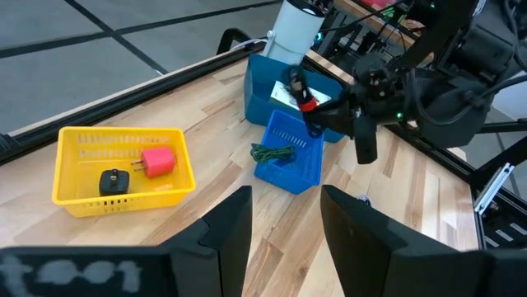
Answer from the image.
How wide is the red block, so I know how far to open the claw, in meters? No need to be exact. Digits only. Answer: 0.04
